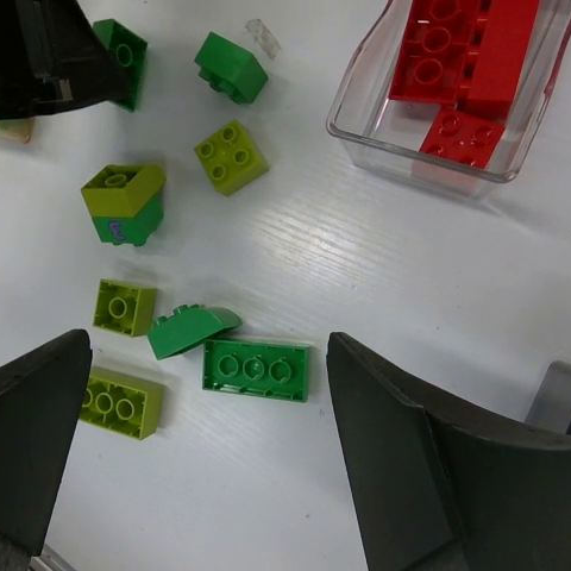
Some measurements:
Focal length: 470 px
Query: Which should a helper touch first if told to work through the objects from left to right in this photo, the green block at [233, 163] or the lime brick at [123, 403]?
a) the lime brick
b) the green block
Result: a)
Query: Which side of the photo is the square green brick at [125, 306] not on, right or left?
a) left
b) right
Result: b)
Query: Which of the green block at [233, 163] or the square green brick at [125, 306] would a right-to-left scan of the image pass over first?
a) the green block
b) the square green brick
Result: a)
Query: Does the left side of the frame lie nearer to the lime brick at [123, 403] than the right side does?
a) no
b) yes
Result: b)
